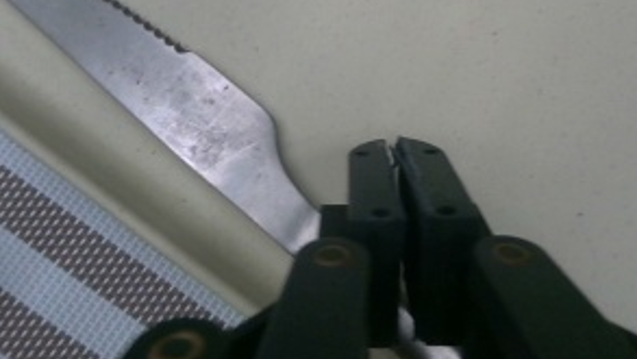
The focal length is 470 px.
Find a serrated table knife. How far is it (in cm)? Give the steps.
Position in the image: (127, 70)
Opposite edges: (105, 88), (156, 28)
Apparent size = √((156 - 105)² + (88 - 28)²) = 79 px
Real size ≈ 1.8 cm
Distance from the camera = focal length · real size / apparent size = 470 · 1.8 / 79 = 10.7 cm
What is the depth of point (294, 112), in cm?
11.2
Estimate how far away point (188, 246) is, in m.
0.104
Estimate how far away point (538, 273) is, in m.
0.061
